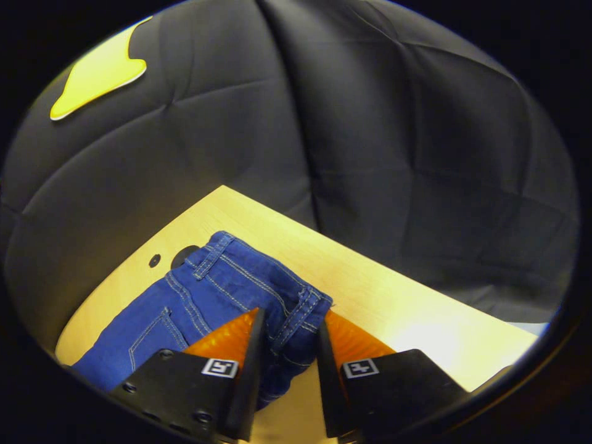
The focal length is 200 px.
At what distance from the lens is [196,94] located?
0.894 feet

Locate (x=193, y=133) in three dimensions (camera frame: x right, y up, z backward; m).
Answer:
(-0.198, 0.199, -0.313)

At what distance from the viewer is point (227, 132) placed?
1.224ft

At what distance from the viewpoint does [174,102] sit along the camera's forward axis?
0.248 meters

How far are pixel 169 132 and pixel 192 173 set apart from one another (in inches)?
4.40

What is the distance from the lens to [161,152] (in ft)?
0.915

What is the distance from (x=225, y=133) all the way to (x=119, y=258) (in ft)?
1.249

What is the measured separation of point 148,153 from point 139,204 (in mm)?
110

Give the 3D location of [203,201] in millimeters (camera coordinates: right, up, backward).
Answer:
(-194, 50, -379)

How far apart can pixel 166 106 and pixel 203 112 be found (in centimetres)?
8.3

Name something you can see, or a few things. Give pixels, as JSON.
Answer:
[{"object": "jeans", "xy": [209, 302]}]

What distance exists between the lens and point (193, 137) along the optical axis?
1.040ft

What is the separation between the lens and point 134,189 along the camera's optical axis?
0.263m

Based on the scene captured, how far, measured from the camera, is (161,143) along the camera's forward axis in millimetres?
272

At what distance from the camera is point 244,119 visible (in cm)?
39.1
